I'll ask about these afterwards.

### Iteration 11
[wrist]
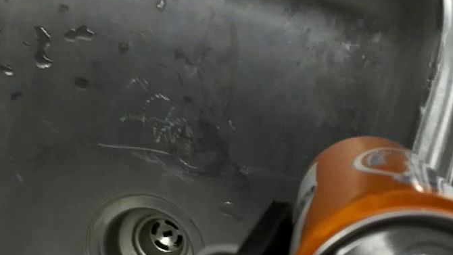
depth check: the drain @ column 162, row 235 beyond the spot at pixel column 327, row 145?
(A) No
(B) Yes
B

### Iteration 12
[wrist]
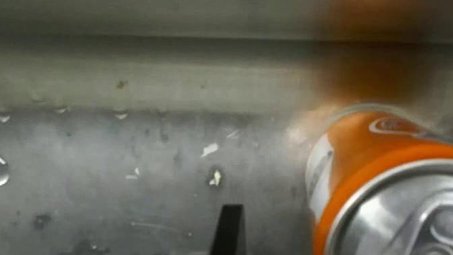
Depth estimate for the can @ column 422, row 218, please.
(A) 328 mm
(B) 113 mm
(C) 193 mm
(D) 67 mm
B
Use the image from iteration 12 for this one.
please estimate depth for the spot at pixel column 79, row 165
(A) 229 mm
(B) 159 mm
A
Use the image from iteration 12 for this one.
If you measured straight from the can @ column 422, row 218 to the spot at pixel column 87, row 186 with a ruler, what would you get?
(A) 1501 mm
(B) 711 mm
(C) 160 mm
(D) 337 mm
C
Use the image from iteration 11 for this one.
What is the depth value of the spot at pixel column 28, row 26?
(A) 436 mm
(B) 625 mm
A
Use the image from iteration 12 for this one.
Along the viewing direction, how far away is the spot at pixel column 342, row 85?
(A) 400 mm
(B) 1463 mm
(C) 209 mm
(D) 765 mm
C
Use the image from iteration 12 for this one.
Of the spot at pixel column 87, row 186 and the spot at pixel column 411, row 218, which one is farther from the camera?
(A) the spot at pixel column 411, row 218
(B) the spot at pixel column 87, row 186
B
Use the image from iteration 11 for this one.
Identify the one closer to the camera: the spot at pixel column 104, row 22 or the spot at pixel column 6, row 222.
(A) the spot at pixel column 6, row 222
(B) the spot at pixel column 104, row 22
B
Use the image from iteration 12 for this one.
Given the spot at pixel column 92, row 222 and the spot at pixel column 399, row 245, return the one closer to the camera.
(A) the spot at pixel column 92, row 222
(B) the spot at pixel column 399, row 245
B
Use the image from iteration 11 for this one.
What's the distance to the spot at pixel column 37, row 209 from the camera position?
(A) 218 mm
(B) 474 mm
B
